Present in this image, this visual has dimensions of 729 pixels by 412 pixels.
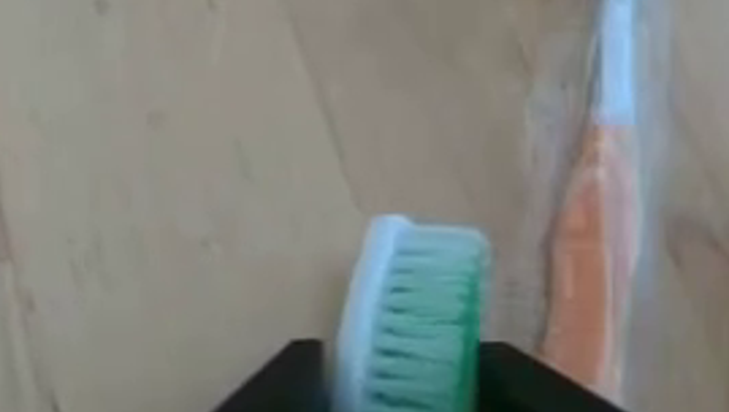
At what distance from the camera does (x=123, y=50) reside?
12.9cm

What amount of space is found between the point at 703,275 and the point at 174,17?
3.54 inches

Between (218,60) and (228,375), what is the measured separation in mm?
49

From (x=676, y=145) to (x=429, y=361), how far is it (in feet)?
0.23

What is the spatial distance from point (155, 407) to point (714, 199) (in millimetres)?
94

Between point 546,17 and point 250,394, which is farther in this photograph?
point 546,17

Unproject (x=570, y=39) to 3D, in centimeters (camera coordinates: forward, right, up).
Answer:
(15.4, 3.5, 2.9)

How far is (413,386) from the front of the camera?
0.10m

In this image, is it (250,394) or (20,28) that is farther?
(20,28)

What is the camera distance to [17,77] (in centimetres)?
12.2

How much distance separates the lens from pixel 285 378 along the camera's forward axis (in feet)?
0.30

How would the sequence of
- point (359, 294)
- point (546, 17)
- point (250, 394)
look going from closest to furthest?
point (250, 394) < point (359, 294) < point (546, 17)

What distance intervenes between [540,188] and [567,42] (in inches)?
1.22

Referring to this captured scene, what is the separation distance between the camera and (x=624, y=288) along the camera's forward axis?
128 mm

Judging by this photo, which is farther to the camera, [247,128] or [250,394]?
[247,128]

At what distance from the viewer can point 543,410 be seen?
8.4cm

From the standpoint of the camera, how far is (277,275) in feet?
0.40

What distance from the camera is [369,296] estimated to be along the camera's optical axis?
0.11m

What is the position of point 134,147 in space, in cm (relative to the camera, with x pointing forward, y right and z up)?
(12.3, -3.3, 0.8)

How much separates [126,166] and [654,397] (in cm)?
8.1

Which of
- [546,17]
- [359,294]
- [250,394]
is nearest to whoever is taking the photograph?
[250,394]

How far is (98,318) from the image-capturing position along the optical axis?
111 mm

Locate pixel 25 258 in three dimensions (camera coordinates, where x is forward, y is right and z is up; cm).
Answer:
(11.2, -4.5, -0.7)
